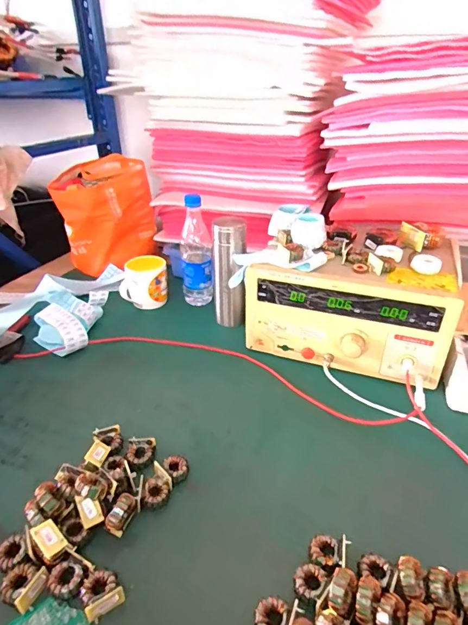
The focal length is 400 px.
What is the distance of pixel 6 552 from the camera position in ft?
1.326

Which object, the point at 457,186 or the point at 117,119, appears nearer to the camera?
the point at 457,186

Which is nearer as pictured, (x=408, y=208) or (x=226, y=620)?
(x=226, y=620)

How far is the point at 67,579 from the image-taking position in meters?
0.385

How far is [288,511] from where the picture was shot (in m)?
0.474

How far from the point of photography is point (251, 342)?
0.699 meters

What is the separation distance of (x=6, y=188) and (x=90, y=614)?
2.831 feet

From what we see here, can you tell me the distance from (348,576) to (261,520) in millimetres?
118

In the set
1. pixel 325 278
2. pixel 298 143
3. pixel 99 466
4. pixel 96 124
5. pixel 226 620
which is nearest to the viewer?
pixel 226 620

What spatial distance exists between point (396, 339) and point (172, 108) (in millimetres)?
720

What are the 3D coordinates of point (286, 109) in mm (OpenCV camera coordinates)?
(109, -416, 815)

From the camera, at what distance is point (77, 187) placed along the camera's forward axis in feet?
2.726

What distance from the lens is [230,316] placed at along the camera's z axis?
2.561 feet

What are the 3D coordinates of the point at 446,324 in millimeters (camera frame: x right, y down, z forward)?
(300, 17, 563)

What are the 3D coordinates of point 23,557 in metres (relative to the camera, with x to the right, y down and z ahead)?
(-0.212, 0.247, 0.401)

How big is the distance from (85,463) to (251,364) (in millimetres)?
301

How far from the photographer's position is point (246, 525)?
1.492 ft

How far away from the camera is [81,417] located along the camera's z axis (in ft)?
1.871

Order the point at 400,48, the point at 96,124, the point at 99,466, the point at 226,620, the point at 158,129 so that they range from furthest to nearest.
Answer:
the point at 96,124 → the point at 158,129 → the point at 400,48 → the point at 99,466 → the point at 226,620

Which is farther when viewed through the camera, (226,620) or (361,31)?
(361,31)

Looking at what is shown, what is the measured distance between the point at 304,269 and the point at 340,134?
11.38 inches

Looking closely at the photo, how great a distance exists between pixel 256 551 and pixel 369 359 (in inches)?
13.25

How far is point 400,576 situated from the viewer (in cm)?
37.6
